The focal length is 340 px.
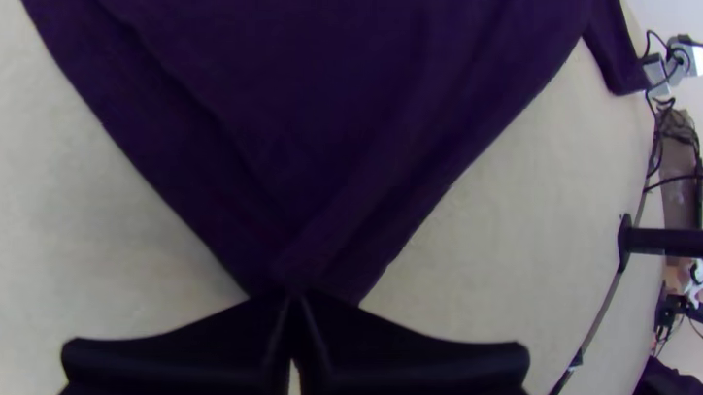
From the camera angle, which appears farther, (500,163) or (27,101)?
(500,163)

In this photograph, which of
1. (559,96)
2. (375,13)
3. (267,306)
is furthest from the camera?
(559,96)

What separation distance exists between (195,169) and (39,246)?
77 mm

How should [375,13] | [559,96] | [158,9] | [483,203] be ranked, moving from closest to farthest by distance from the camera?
[158,9] → [375,13] → [483,203] → [559,96]

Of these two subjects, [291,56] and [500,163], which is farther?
[500,163]

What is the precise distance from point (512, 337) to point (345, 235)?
14.4 centimetres

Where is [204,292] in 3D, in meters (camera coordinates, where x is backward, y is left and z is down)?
(-0.119, 0.057, 0.038)

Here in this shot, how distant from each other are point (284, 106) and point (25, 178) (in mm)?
118

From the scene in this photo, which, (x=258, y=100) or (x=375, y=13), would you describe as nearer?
(x=258, y=100)

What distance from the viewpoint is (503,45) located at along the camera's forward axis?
0.196 metres

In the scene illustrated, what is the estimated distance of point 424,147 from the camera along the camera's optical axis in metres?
0.161

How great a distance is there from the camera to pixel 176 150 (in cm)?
11.6

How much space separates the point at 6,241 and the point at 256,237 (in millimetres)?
114

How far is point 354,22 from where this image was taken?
153 mm

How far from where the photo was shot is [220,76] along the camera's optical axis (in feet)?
0.409

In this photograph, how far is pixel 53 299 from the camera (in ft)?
0.300

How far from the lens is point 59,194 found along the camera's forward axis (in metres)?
0.095

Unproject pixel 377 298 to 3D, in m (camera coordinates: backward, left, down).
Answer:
(-0.150, -0.013, 0.046)

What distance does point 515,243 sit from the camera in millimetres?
191

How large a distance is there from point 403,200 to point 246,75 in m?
0.090

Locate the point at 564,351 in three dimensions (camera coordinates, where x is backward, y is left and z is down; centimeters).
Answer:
(-22.7, -19.3, 12.9)

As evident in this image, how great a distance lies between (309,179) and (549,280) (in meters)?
0.191

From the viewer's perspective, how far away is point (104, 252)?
103mm
